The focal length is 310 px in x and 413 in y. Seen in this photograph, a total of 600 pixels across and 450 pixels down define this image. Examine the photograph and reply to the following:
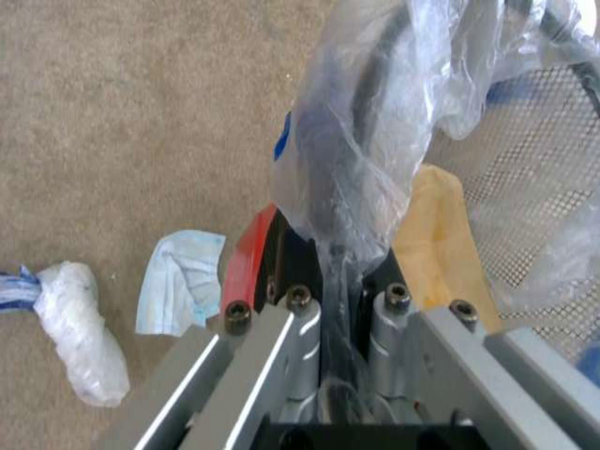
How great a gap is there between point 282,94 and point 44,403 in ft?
1.455

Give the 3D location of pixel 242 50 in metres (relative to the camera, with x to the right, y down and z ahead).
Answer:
(-0.091, -0.212, 0.496)

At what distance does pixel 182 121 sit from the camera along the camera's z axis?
44.8cm

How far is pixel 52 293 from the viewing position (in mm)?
329

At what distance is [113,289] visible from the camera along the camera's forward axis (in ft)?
1.273

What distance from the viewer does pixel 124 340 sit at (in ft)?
1.255

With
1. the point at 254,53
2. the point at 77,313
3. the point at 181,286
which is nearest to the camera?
the point at 77,313

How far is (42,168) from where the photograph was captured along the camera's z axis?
0.381 meters

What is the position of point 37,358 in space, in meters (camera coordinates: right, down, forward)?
(-0.305, 0.118, 0.353)

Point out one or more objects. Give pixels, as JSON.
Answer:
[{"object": "red wall", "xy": [250, 262]}]

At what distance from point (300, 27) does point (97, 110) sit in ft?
1.107

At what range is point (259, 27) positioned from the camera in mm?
512

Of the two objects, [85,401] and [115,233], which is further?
[115,233]

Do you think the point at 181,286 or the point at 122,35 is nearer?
the point at 181,286

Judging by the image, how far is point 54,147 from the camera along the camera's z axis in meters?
0.389

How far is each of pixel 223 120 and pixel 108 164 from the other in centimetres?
16.4

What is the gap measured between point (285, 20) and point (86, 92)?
31.8cm

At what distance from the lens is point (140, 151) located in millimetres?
423
